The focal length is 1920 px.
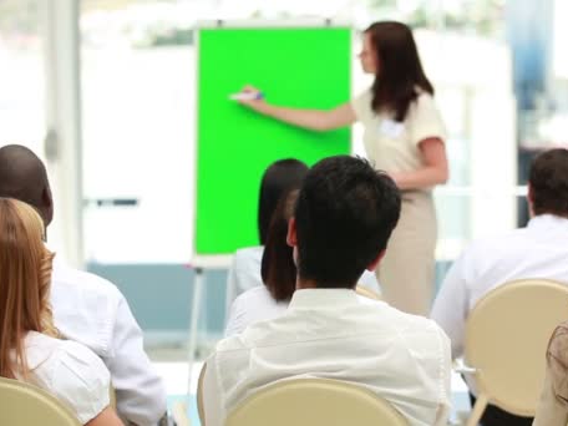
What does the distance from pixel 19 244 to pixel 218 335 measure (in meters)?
7.15

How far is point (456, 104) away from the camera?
1004 cm

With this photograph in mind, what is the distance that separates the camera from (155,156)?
10.1 metres

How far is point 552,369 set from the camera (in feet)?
11.2

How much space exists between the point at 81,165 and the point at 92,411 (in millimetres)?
6624

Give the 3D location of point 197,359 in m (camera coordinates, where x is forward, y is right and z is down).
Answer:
(10.27, -0.46, 0.78)

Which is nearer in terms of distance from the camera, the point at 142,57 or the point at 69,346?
the point at 69,346

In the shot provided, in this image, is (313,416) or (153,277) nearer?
(313,416)

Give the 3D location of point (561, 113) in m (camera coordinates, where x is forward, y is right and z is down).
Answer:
(9.96, 1.44, -0.52)

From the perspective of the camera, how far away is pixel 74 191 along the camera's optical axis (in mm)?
9977

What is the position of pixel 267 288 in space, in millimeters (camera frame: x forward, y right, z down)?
(4439, -39, 174)

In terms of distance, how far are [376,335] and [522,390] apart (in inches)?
92.1

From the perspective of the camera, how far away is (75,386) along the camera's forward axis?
11.3 ft

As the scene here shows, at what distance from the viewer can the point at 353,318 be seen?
3.22 m

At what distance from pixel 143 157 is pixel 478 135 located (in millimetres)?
1768

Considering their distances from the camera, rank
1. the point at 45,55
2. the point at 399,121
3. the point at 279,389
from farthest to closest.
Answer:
the point at 45,55 > the point at 399,121 > the point at 279,389

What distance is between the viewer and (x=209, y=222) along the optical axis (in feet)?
27.6

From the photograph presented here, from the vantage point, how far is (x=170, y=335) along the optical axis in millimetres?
10543

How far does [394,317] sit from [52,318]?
94 centimetres

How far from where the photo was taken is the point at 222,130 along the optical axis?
8.37m

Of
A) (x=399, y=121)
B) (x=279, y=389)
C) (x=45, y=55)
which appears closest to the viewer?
(x=279, y=389)

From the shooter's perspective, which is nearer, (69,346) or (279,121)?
(69,346)

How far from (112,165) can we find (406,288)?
2.98 metres
